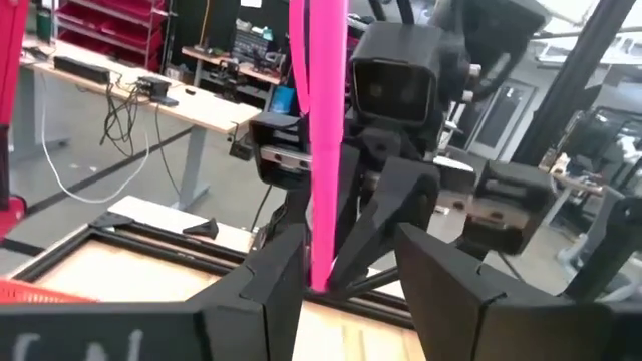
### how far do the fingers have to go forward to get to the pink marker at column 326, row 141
1.5 cm

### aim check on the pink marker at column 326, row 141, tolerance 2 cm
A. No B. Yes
A. No

